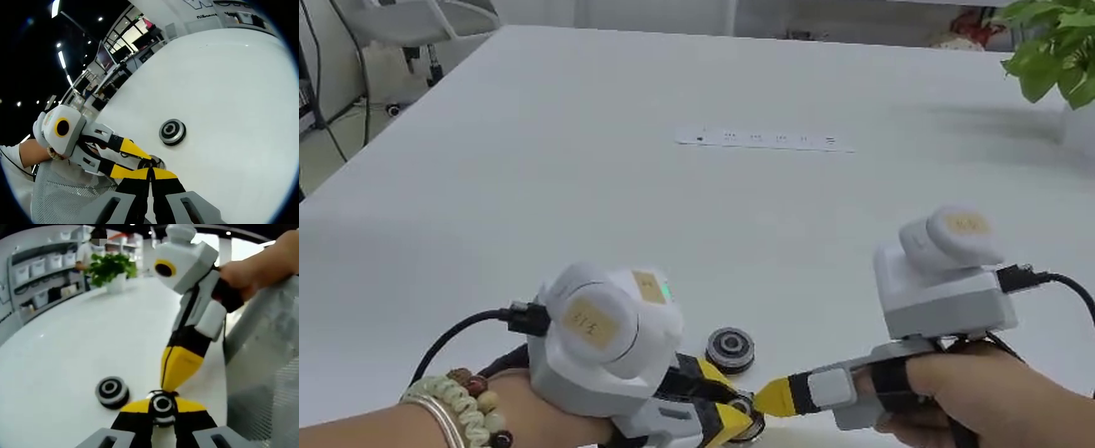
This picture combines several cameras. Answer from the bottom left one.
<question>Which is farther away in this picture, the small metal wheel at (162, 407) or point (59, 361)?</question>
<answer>point (59, 361)</answer>
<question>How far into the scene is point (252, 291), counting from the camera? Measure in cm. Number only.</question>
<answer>11.9</answer>
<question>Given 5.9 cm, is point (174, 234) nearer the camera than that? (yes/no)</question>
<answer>No.</answer>
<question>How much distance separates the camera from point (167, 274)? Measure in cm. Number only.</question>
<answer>13.5</answer>
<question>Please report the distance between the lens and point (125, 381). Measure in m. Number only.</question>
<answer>0.172</answer>
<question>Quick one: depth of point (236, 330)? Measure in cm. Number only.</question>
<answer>20.7</answer>
